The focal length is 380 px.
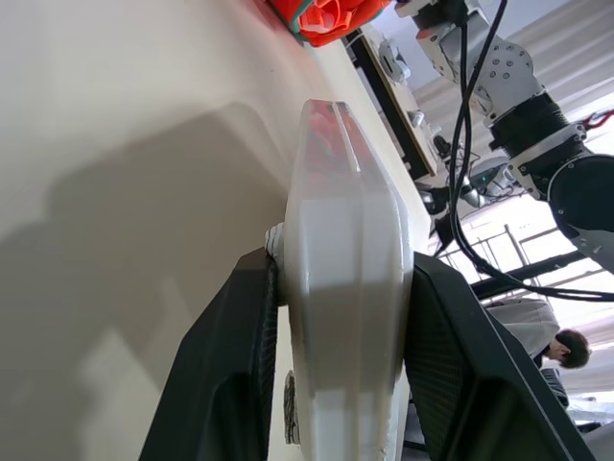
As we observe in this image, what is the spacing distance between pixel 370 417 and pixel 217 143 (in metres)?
0.14

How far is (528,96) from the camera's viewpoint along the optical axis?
0.34m

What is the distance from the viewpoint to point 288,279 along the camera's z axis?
7.8 centimetres

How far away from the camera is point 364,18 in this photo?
0.39 meters

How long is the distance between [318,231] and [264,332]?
0.071ft

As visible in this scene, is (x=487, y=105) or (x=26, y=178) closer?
(x=26, y=178)

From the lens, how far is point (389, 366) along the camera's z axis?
0.265 ft

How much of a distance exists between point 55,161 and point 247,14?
22.0 cm

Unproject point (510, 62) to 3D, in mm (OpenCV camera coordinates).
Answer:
(191, -159, 350)

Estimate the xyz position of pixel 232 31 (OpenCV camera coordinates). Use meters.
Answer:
(-0.049, -0.132, 0.247)

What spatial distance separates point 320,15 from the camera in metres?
0.38

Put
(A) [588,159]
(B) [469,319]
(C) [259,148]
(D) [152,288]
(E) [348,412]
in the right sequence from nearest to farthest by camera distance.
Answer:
(B) [469,319] → (E) [348,412] → (D) [152,288] → (C) [259,148] → (A) [588,159]

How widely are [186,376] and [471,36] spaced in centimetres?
39.8

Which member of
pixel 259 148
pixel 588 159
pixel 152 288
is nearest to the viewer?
pixel 152 288

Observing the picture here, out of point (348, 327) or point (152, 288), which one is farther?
point (152, 288)

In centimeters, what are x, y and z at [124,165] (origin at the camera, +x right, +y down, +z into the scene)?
(-6.6, -2.4, 13.6)

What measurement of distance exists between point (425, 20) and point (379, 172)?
35.9cm

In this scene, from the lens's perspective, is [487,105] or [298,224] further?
[487,105]

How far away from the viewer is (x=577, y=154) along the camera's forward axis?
32.9cm

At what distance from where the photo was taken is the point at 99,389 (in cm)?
10.1

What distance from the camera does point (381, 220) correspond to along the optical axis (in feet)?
0.24

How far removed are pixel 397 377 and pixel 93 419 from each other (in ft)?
0.26

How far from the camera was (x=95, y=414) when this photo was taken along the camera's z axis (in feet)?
0.32
